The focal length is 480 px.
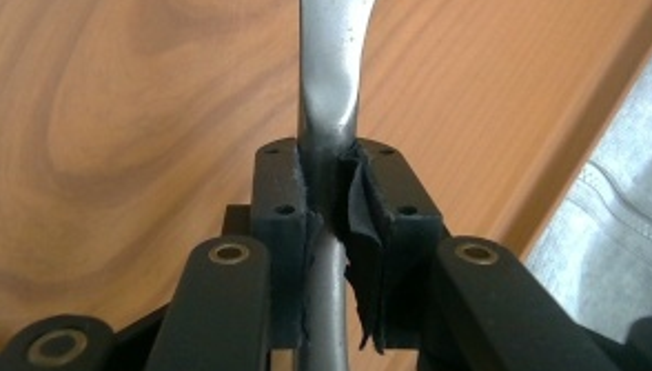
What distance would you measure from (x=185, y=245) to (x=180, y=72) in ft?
0.162

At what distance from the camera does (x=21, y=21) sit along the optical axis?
0.115m

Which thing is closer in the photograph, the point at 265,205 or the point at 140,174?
the point at 265,205

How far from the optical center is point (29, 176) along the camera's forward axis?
0.117 metres

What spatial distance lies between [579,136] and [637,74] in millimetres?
37

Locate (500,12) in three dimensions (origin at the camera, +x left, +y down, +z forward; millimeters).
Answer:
(-65, -65, 189)

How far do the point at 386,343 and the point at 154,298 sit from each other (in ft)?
0.249

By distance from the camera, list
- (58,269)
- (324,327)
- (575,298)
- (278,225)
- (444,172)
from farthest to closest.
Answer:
(575,298) > (444,172) > (58,269) > (324,327) > (278,225)

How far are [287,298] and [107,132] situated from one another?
7.6cm

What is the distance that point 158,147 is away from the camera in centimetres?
13.1

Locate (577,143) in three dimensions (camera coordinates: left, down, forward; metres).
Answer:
(-0.102, -0.017, 0.203)

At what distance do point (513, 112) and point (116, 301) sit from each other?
6.21 inches

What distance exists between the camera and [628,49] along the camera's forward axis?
0.219 meters

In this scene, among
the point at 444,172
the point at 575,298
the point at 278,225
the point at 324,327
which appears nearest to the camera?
the point at 278,225

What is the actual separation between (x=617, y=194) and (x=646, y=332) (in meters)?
0.205

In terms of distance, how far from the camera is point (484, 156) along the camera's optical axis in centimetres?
18.7

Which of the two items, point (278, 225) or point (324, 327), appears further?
point (324, 327)

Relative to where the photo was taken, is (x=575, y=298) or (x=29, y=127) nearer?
(x=29, y=127)

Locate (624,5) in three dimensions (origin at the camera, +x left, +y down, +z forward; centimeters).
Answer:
(-12.9, -7.8, 22.1)

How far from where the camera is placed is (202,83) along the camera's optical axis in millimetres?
137

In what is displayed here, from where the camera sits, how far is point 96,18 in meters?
0.123

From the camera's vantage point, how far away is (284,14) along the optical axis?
5.81 inches

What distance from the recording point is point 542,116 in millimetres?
200
